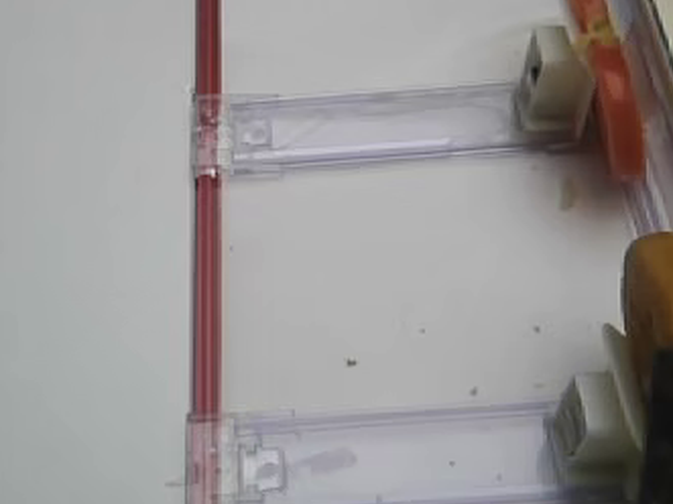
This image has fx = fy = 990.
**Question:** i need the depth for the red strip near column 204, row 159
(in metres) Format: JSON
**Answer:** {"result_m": 0.362}

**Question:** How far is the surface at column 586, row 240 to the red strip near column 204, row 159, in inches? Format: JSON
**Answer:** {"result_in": 5.5}

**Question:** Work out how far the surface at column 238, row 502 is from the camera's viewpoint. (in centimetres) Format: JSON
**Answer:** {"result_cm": 30.7}

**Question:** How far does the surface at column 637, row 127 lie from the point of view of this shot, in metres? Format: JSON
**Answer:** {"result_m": 0.323}

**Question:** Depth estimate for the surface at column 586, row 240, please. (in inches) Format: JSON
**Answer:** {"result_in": 13.8}

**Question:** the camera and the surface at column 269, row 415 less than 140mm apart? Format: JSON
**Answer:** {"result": false}

